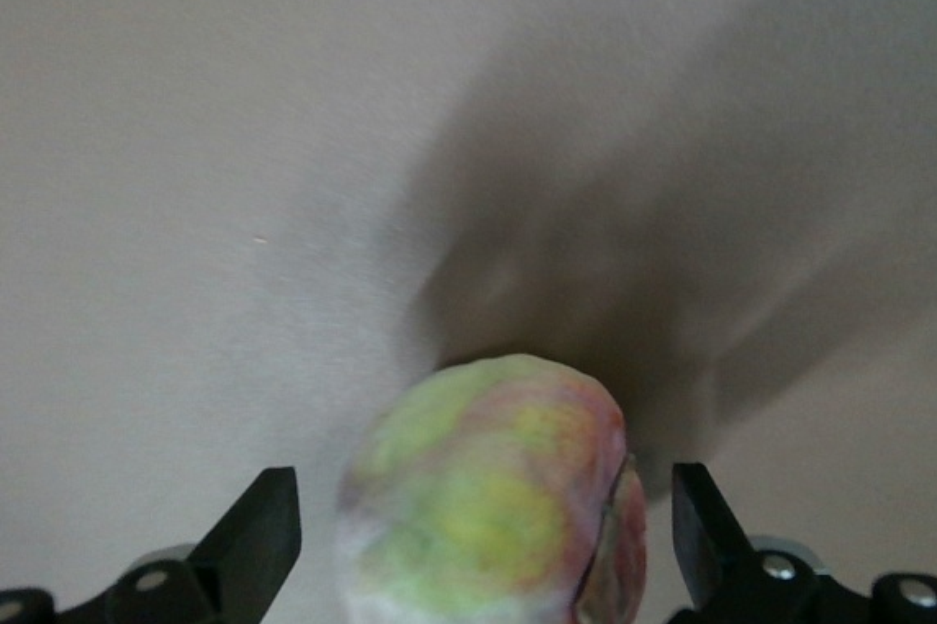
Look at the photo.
Q1. How far to the left or right of where the gripper is pointing is the yellow-green fruit located at (492, 508), in mm?
A1. right 4

